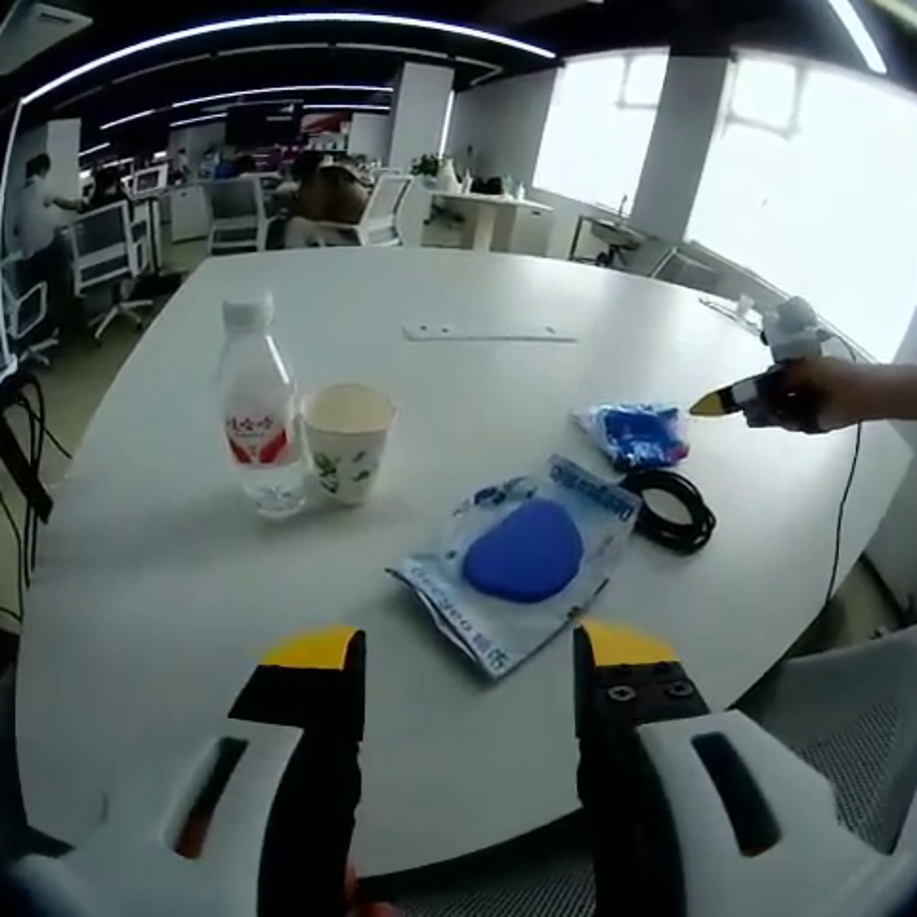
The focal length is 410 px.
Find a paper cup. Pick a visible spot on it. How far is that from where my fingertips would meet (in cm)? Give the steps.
Where the fingertips would meet: pixel (462, 611), depth ≈ 12.4 cm
Paper cup: pixel (346, 419), depth ≈ 31.0 cm
Ahead = object depth − fingertip depth = 31.0 − 12.4 = 18.6 cm
Right of the fingertips ≈ -9.6 cm
Down from the fingertips ≈ -7.9 cm
Straight-line distance = √(ahead² + right² + down²) = √(18.6² + (-9.6)² + (-7.9)²) = 22.4 cm
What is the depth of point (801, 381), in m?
0.291
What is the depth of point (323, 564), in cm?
27.7
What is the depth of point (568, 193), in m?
3.584
